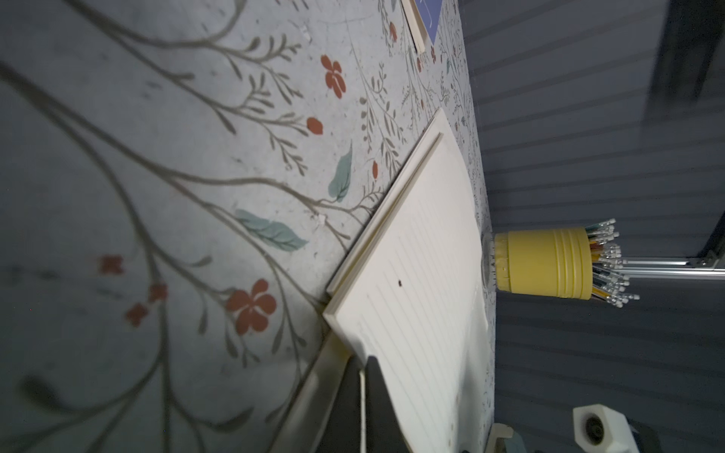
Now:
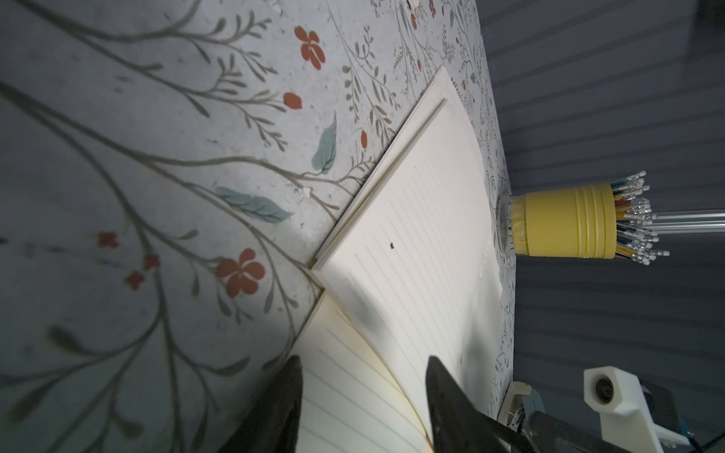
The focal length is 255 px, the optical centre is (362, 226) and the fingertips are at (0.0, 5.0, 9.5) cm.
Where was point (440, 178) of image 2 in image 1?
[440, 213]
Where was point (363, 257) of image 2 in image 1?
[373, 296]
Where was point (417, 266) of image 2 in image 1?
[421, 302]
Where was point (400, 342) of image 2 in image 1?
[406, 386]
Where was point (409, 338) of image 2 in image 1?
[414, 381]
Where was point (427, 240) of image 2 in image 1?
[429, 275]
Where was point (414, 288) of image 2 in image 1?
[418, 326]
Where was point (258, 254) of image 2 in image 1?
[271, 286]
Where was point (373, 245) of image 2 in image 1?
[383, 283]
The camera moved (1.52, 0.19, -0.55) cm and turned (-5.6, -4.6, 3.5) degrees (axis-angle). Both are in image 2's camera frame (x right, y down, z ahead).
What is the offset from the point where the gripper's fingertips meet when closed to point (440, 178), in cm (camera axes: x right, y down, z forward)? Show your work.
Match in image 1: (440, 213)
Lens distortion: small
With the camera's turn undone = (440, 213) rotated by (5.6, 4.6, -3.5) degrees = (462, 181)
Disparity in x = 462 - 440 = 22 px
Pixels from centre = 462 - 362 = 100 px
Depth = (focal length * move right - pixels from centre * move ahead) / disparity = (255 * 1.52 - 100 * (-0.55)) / 22 = (387.6 - (-55)) / 22 = 442.6 / 22 = 20.1 cm
Right of the camera ~ 6.2 cm
Down from the camera ~ -3.5 cm
Offset = (right, down, depth) - fingertips = (6.2, -3.5, 20.1) - (0.0, 5.0, 9.5) = (6.2, -8.5, 10.6) cm
Between the fingers? no
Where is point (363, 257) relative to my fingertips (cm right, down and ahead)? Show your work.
Match in image 1: (373, 296)
Lens distortion: small
With the camera's turn undone = (373, 296) rotated by (5.6, 4.6, -3.5) degrees = (397, 269)
Disparity in x = 397 - 363 = 34 px
Pixels from centre = 397 - 362 = 35 px
Depth = (focal length * move right - pixels from centre * move ahead) / disparity = (255 * 1.52 - 35 * (-0.55)) / 34 = (387.6 - (-19.25)) / 34 = 406.85 / 34 = 12.0 cm
Right of the camera = (x - centre x) * depth / focal length = (363 - 362) * 12.0 / 255 = 0.0 cm
Down from the camera = (y - centre y) * depth / focal length = (257 - 226) * 12.0 / 255 = 1.5 cm
Offset = (right, down, depth) - fingertips = (0.0, 1.5, 12.0) - (0.0, 5.0, 9.5) = (0.0, -3.5, 2.5) cm
Between the fingers? no
